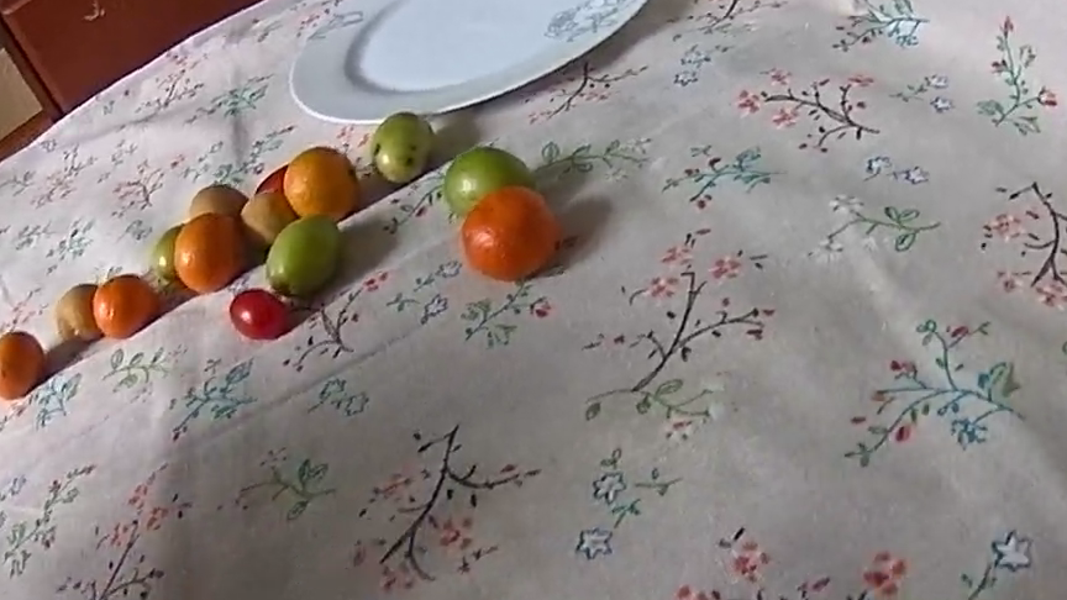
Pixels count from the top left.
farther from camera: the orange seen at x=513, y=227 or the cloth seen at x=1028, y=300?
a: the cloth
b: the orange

b

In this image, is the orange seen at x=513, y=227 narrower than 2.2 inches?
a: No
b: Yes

b

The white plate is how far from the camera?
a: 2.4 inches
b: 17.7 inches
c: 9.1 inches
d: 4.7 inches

b

